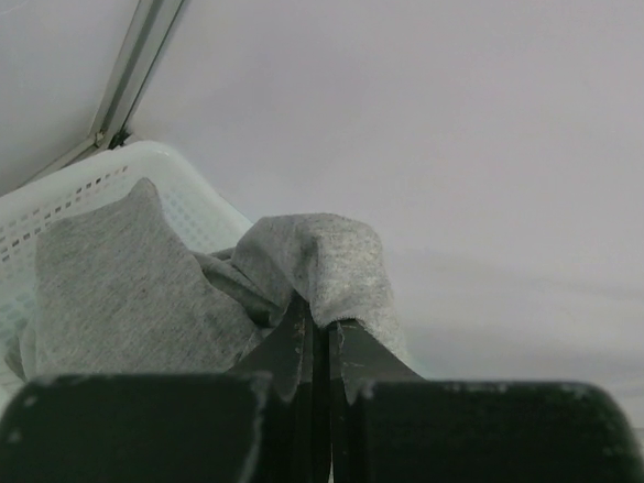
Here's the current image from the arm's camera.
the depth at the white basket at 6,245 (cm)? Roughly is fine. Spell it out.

Thirty-six centimetres.

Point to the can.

No can in view.

